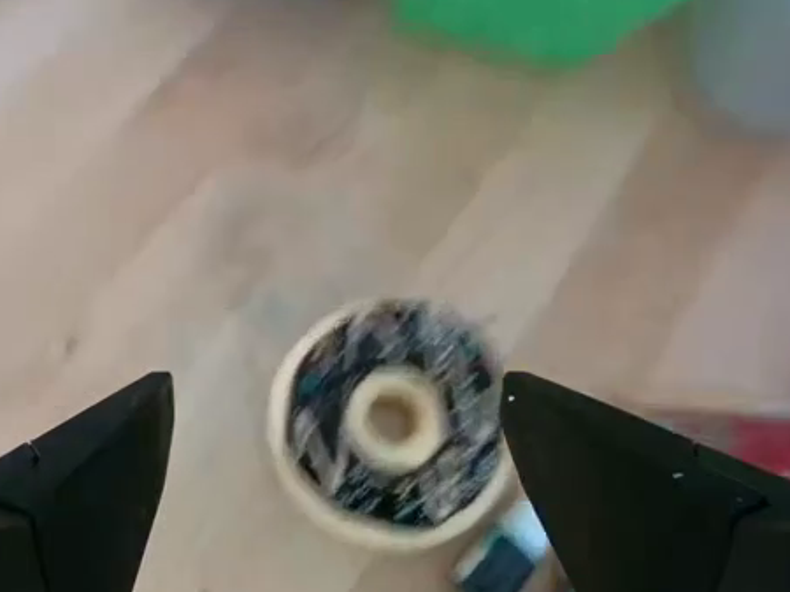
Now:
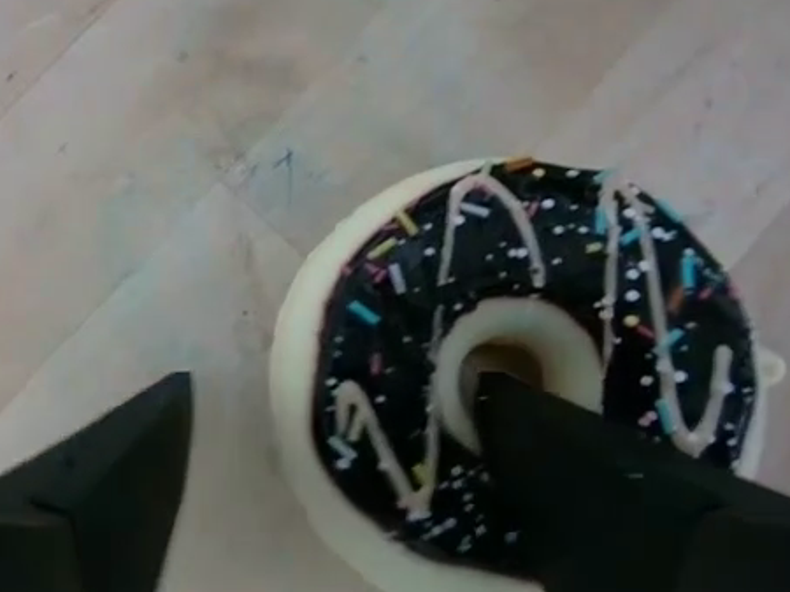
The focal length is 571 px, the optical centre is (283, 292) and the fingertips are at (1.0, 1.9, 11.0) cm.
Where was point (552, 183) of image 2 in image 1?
[401, 312]
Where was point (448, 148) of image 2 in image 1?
[355, 290]
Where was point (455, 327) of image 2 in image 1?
[358, 386]
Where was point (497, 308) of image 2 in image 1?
[382, 373]
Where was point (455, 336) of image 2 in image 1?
[359, 391]
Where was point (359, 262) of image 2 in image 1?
[307, 360]
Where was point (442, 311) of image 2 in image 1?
[349, 380]
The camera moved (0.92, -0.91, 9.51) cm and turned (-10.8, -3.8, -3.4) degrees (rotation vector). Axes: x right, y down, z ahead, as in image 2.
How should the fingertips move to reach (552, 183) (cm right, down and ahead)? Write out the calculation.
Match in image 1: (401, 312)
Lens distortion: small
With the camera's turn undone = (401, 312) rotated by (10.8, 3.8, 3.4) degrees = (444, 211)
Parallax in x = 444 - 552 = -108 px
Pixels from centre = 444 - 283 = 161 px
Depth = (focal length * move right - pixels from centre * move ahead) / parallax = (571 * 0.92 - 161 * 9.51) / (-108) = (525.32 - 1531.11) / (-108) = -1005.79 / (-108) = 9.3 cm
Right of the camera = (x - centre x) * depth / focal length = (552 - 283) * 9.3 / 571 = 4.4 cm
Down from the camera = (y - centre y) * depth / focal length = (183 - 292) * 9.3 / 571 = -1.8 cm
From the fingertips = (right, down, depth) - fingertips = (4.4, -1.8, 9.3) - (1.0, 1.9, 11.0) = (3.4, -3.7, -1.7) cm
Between the fingers? no
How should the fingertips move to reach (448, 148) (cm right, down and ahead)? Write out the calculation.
Match in image 1: (355, 290)
Lens distortion: small
With the camera's turn undone = (355, 290) rotated by (10.8, 3.8, 3.4) degrees = (399, 186)
Parallax in x = 399 - 448 = -49 px
Pixels from centre = 399 - 283 = 116 px
Depth = (focal length * move right - pixels from centre * move ahead) / parallax = (571 * 0.92 - 116 * 9.51) / (-49) = (525.32 - 1103.16) / (-49) = -577.84 / (-49) = 11.8 cm
Right of the camera = (x - centre x) * depth / focal length = (448 - 283) * 11.8 / 571 = 3.4 cm
Down from the camera = (y - centre y) * depth / focal length = (148 - 292) * 11.8 / 571 = -3.0 cm
From the fingertips = (right, down, depth) - fingertips = (3.4, -3.0, 11.8) - (1.0, 1.9, 11.0) = (2.4, -4.9, 0.8) cm
Between the fingers? no
